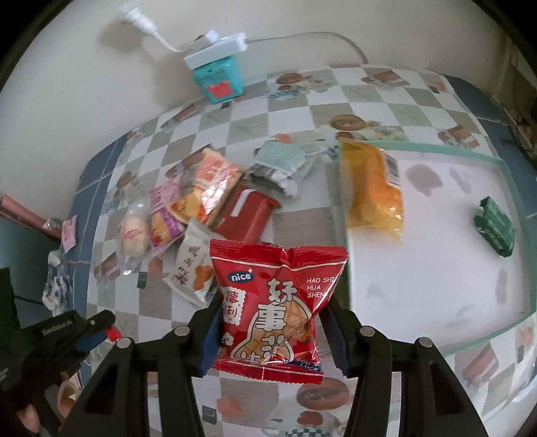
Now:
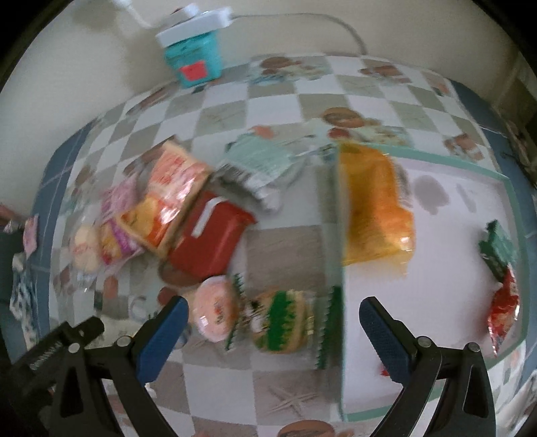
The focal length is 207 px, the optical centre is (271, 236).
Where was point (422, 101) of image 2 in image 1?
[418, 100]
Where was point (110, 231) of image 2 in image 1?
[161, 218]
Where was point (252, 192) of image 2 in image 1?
[276, 183]
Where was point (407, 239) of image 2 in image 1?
[395, 208]
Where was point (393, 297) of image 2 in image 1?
[393, 262]
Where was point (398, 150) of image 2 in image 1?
[391, 144]
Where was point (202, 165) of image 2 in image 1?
[236, 166]
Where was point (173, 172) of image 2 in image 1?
[214, 171]
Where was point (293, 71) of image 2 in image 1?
[304, 85]
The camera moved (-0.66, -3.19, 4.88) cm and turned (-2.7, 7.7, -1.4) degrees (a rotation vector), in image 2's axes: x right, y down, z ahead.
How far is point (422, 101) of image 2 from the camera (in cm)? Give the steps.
Same point in image 1: (418, 100)
Lens distortion: too large to triangulate
Depth by eye ≈ 21.1 cm
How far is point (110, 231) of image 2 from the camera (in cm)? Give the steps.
Same point in image 1: (161, 218)
Lens distortion: too large to triangulate
Depth by eye ≈ 15.8 cm
